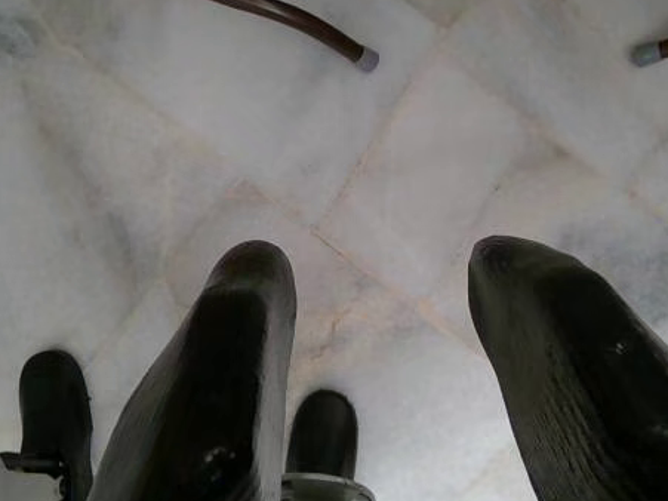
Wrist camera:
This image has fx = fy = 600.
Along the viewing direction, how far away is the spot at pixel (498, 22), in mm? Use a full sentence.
Relative to the camera, the spot at pixel (498, 22) sits at a depth of 735 millimetres.
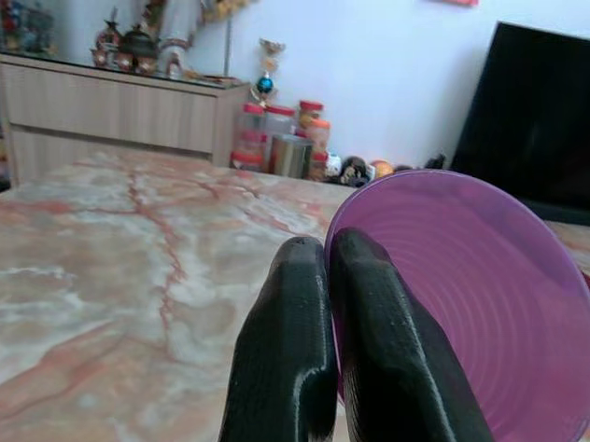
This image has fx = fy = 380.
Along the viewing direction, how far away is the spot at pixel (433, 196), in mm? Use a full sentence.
Relative to the camera, the spot at pixel (433, 196) sits at a depth of 122 millimetres.
